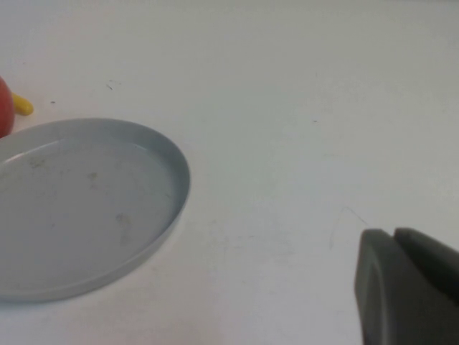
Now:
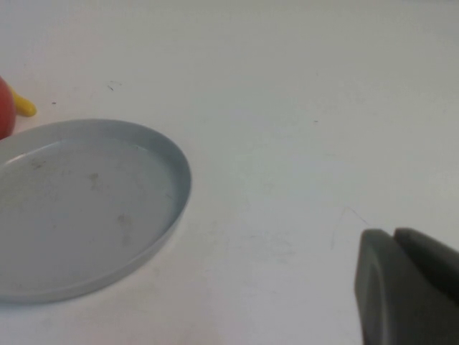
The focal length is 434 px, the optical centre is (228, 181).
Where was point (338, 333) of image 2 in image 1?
[337, 333]
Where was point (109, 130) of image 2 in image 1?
[108, 129]
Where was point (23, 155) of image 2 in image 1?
[21, 154]
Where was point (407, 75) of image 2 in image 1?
[405, 76]
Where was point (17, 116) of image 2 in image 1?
[16, 115]
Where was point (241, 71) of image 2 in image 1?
[240, 71]
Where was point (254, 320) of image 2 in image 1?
[253, 319]
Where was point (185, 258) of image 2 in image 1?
[184, 257]
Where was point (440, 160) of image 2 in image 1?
[439, 160]
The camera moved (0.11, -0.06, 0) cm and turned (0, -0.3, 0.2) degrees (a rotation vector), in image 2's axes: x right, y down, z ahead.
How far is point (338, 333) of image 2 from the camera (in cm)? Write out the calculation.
Match in image 1: (337, 333)
Lens distortion: small
With the camera's turn undone = (337, 333) rotated by (0, 0.3, -0.2) degrees = (340, 333)
Disparity in x = 340 - 338 = 2 px, too small to triangulate
Depth by eye: about 25.8 cm
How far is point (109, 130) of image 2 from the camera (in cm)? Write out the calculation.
Match in image 1: (108, 129)
Lens distortion: small
With the camera's turn undone = (108, 129) rotated by (0, 0.3, -0.2) degrees = (110, 129)
Disparity in x = 110 - 109 = 1 px, too small to triangulate
Depth by eye: about 40.3 cm
